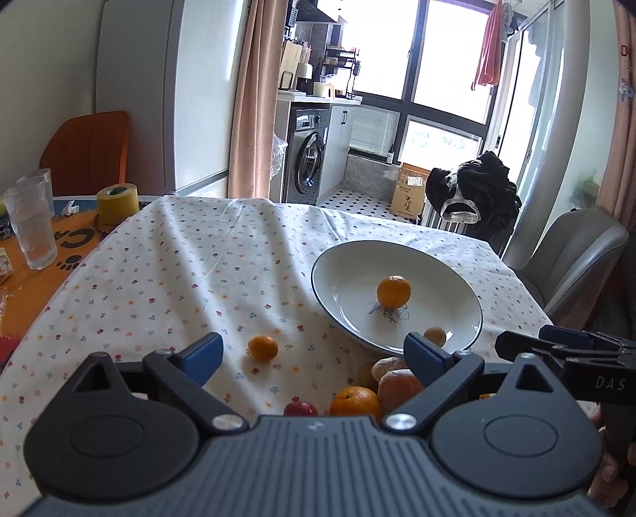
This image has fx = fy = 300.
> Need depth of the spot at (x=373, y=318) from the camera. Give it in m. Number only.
0.33
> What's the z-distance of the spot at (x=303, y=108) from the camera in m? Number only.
1.61
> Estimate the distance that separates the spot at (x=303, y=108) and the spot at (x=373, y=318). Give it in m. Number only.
1.63
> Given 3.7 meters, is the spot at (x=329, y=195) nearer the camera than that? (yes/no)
Yes
